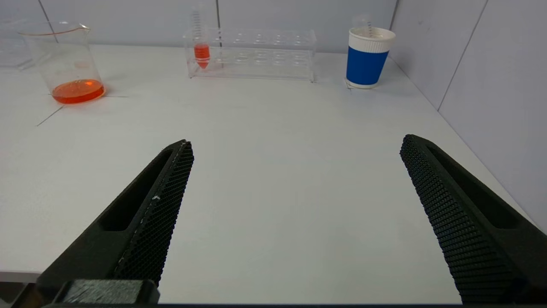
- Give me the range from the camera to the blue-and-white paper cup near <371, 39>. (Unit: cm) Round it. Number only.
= 44
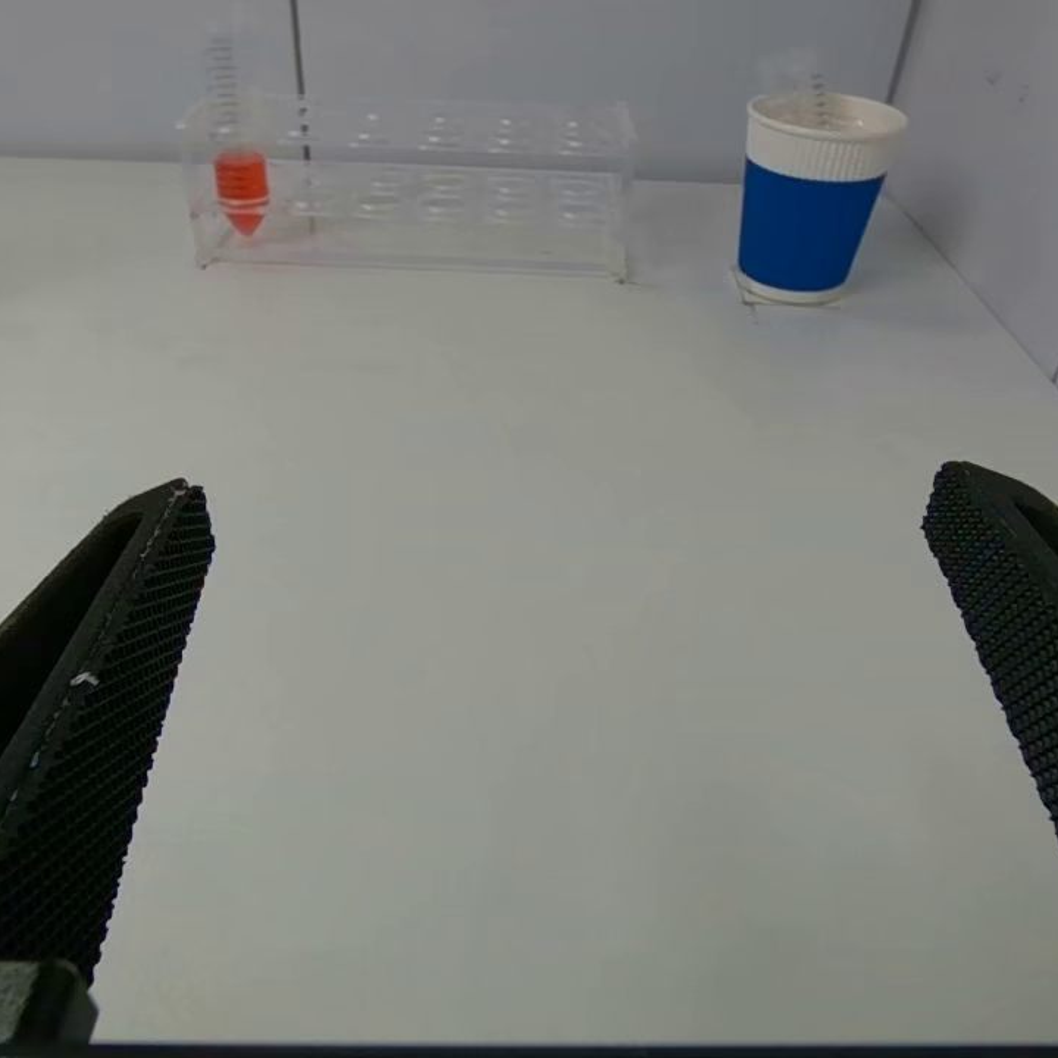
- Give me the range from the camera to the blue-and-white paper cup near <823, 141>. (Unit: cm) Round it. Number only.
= 45
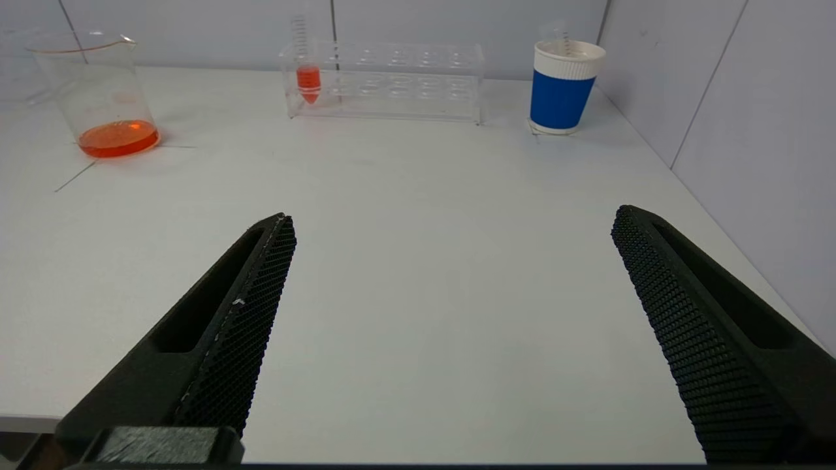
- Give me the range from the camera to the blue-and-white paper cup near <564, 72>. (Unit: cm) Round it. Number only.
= 45
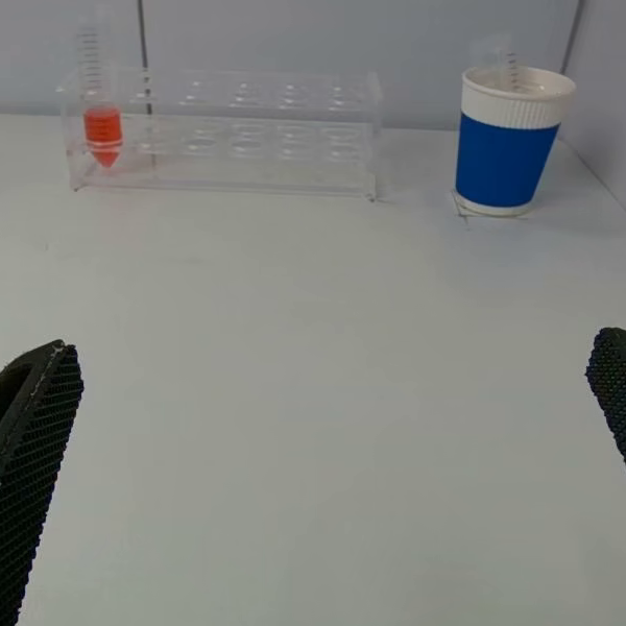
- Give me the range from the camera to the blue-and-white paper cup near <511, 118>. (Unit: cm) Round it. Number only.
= 45
